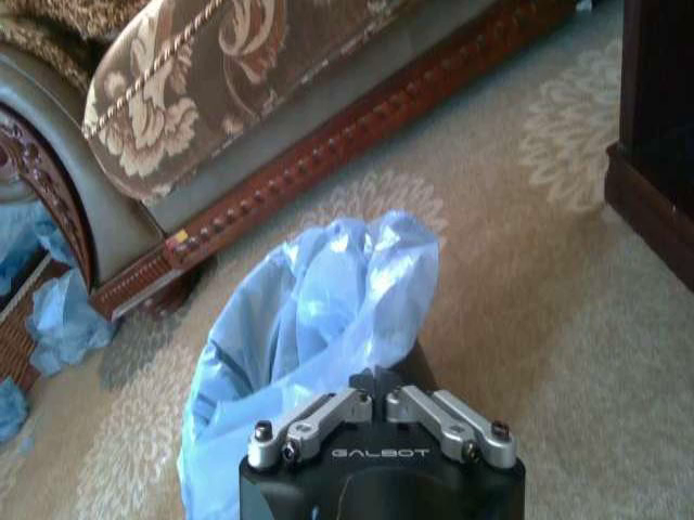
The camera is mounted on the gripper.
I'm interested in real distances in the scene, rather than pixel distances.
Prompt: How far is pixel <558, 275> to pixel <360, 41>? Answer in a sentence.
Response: Going straight from pixel <558, 275> to pixel <360, 41> covers 44.3 centimetres.

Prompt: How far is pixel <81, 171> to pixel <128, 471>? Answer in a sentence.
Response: Going straight from pixel <81, 171> to pixel <128, 471> covers 49.1 centimetres.

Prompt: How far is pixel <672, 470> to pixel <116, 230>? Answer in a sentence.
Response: Going straight from pixel <672, 470> to pixel <116, 230> covers 102.8 centimetres.

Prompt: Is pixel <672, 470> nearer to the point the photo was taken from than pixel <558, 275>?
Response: Yes

